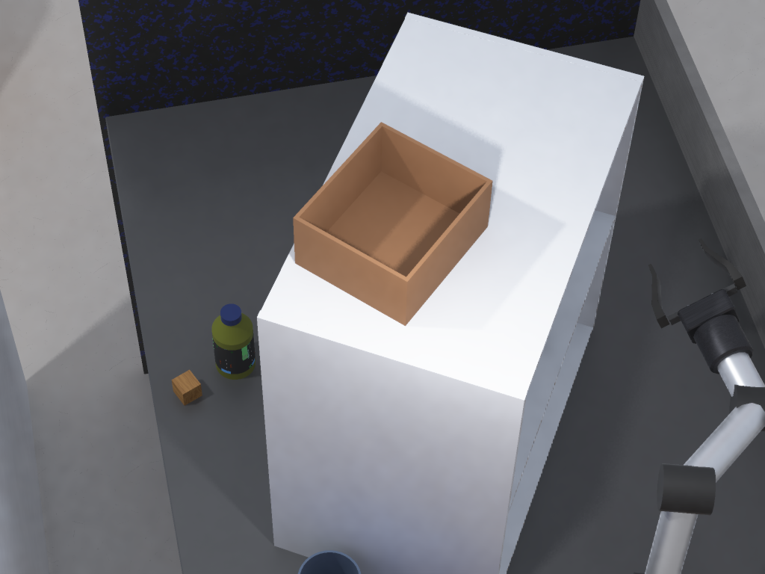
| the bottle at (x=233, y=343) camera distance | 2.48 m |
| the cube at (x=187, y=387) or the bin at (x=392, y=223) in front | the bin |
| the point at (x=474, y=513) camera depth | 2.13 m |
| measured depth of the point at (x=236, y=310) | 2.47 m |
